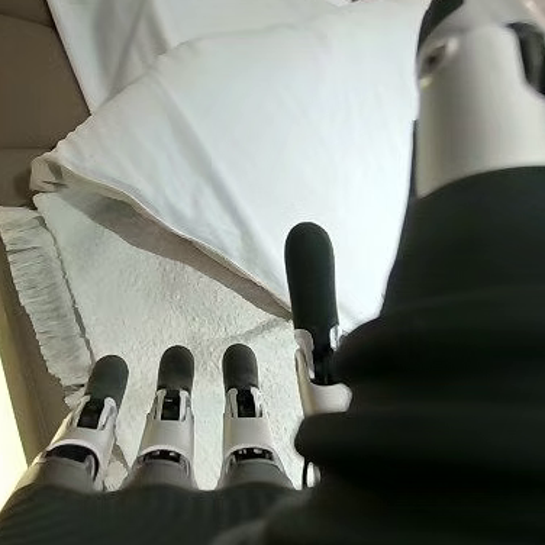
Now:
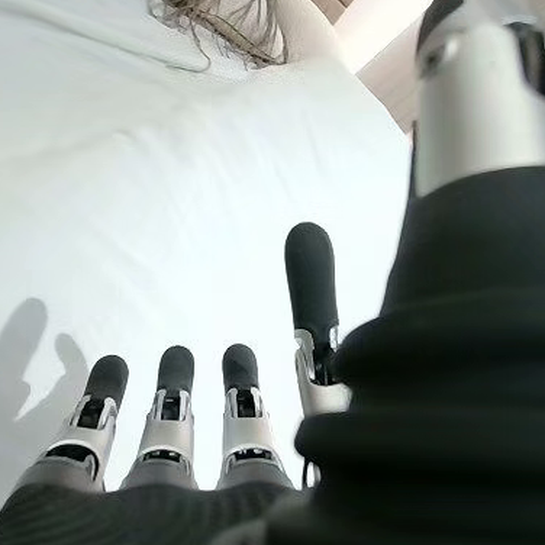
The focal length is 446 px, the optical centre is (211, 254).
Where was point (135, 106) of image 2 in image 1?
[271, 13]
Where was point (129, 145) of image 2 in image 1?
[291, 36]
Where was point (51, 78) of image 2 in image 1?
out of view
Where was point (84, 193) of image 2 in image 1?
[270, 59]
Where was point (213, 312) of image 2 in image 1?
[332, 144]
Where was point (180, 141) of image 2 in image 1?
[319, 40]
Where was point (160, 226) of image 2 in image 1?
[308, 89]
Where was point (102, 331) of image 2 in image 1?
[280, 134]
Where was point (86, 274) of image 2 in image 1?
[272, 104]
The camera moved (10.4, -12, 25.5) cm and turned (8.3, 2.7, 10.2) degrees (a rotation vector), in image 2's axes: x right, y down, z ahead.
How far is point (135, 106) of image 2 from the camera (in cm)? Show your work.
In image 1: (271, 13)
Lens distortion: small
With the camera's turn undone = (271, 13) rotated by (-8.3, -2.7, -10.2) degrees = (212, 87)
Parallax in x = 212 - 135 = 77 px
Pixels from centre = 212 - 211 = 1 px
Depth = (focal length * move right - pixels from centre * move ahead) / parallax = (446 * 10.4 - 1 * 25.5) / 77 = (4638.4 - 25.5) / 77 = 4612.9 / 77 = 59.9 cm
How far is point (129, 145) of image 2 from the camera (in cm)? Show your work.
In image 1: (291, 36)
Lens distortion: small
With the camera's turn undone = (291, 36) rotated by (-8.3, -2.7, -10.2) degrees = (234, 104)
Parallax in x = 234 - 129 = 105 px
Pixels from centre = 234 - 211 = 23 px
Depth = (focal length * move right - pixels from centre * move ahead) / parallax = (446 * 10.4 - 23 * 25.5) / 105 = (4638.4 - 586.5) / 105 = 4051.9 / 105 = 38.6 cm
